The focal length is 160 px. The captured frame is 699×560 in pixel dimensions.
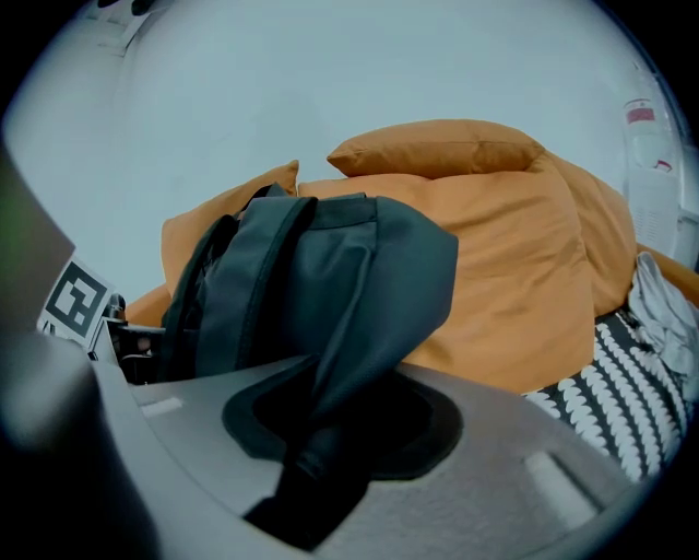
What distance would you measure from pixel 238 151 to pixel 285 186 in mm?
329

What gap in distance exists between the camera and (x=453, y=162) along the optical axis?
20.2cm

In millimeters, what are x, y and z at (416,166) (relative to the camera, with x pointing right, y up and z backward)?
(105, 174, -219)

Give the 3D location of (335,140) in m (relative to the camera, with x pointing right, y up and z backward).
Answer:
(-0.034, 0.340, -0.339)

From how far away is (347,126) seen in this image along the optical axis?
319 mm

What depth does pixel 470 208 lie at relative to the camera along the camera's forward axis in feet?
0.542

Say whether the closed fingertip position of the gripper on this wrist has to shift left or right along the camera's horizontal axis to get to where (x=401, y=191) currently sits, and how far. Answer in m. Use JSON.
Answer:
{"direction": "right", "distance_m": 0.083}

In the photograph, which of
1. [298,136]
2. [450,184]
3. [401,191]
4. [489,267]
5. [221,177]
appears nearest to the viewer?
[489,267]

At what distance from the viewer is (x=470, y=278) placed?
0.519ft

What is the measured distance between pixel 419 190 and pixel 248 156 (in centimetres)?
48.6

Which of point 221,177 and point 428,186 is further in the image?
point 221,177

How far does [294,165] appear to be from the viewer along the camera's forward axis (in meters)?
0.258

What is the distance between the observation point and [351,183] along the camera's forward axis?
0.242 metres

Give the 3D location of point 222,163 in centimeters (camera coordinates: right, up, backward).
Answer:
(-40.4, 36.3, -38.2)

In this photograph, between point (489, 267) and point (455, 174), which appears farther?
point (455, 174)

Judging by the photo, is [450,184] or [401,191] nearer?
[450,184]

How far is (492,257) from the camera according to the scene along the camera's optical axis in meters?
0.150

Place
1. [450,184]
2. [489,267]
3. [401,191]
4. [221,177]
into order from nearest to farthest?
[489,267] < [450,184] < [401,191] < [221,177]

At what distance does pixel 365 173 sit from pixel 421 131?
0.114m

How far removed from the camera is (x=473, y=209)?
16.3cm

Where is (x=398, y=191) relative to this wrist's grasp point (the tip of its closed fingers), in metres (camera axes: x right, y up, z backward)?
(0.078, 0.179, -0.115)

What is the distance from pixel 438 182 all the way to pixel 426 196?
0.109ft

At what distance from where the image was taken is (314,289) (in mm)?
102

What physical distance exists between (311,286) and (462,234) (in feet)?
0.578

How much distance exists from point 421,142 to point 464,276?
0.207 m

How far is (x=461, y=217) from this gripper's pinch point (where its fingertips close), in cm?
19.5
